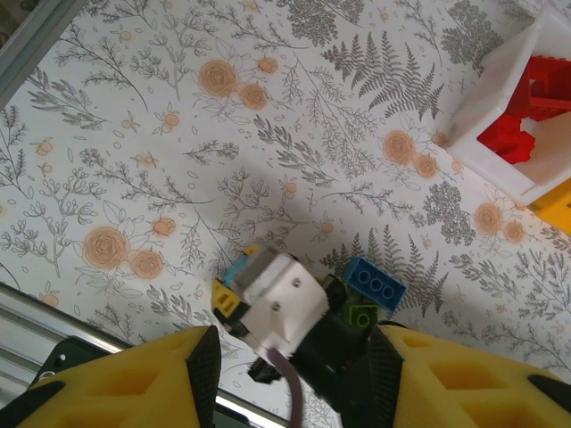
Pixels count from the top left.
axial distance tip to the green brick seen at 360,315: 206 millimeters
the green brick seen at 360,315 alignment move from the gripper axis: right: 72 millimeters, down: 176 millimeters
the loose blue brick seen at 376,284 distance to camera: 368 millimeters
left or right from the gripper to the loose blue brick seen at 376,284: right
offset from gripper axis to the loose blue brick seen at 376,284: right: 90 millimeters, down: 156 millimeters
